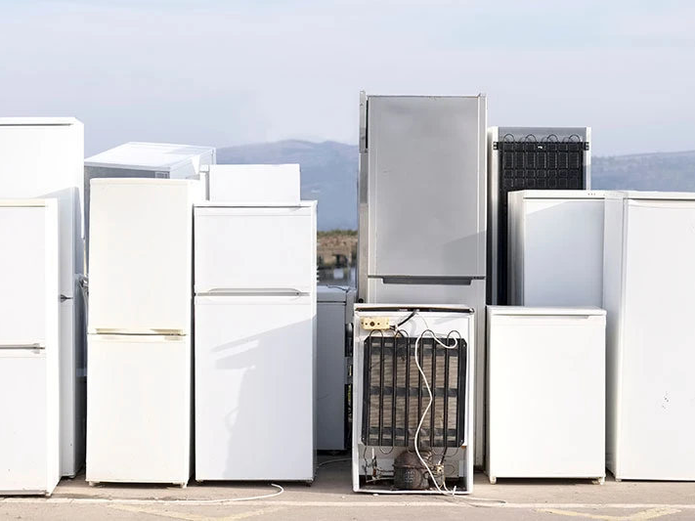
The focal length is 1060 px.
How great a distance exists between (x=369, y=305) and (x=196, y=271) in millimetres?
1121

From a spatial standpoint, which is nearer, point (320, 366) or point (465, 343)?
point (465, 343)

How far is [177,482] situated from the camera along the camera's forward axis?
21.8 feet

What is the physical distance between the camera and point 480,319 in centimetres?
705

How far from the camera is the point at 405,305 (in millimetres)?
6805

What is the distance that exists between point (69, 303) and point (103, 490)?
1195 millimetres

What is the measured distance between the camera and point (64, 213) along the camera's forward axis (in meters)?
6.83

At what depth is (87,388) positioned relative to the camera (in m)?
6.73

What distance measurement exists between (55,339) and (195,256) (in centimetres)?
101

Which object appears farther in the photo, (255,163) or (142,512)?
(255,163)

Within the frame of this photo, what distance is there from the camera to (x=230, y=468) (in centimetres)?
671

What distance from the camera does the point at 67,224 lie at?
6.83 m

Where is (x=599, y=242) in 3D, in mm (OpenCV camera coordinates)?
(1726, -120, 7183)

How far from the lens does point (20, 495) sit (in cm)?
651

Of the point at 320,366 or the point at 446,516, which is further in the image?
the point at 320,366

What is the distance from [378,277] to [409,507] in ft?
5.25

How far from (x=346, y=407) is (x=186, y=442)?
1570mm

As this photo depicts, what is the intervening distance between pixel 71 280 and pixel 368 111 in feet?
7.36

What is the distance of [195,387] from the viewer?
6.72 metres

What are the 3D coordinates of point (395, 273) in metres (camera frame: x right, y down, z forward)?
(0.32, 0.08, 7.04)

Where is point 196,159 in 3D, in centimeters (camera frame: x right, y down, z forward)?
(-114, -76, 804)
